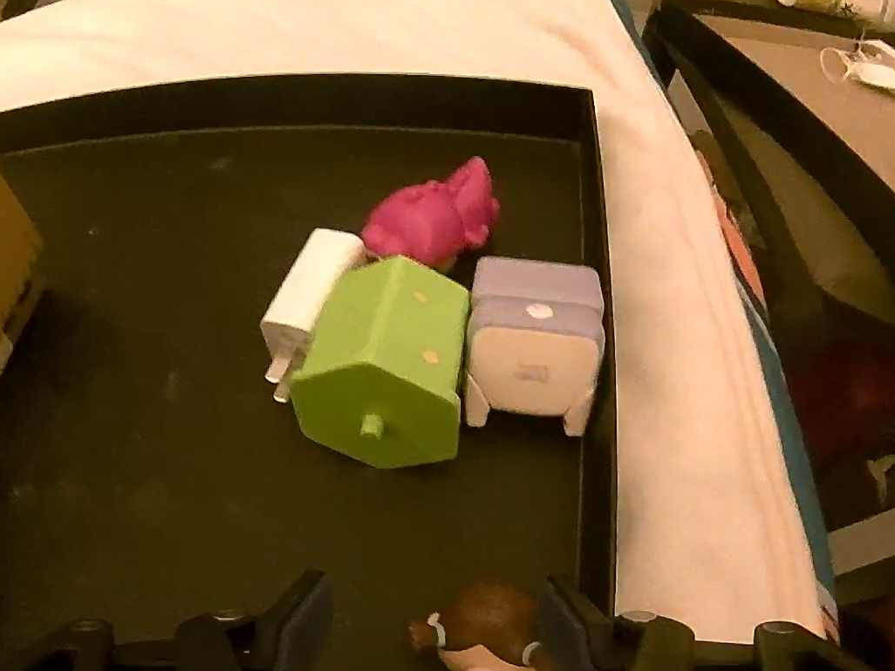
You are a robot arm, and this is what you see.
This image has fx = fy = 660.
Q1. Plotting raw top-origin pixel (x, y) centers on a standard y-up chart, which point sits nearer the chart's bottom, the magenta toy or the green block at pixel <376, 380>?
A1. the magenta toy

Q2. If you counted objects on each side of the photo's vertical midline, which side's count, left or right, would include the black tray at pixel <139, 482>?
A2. left

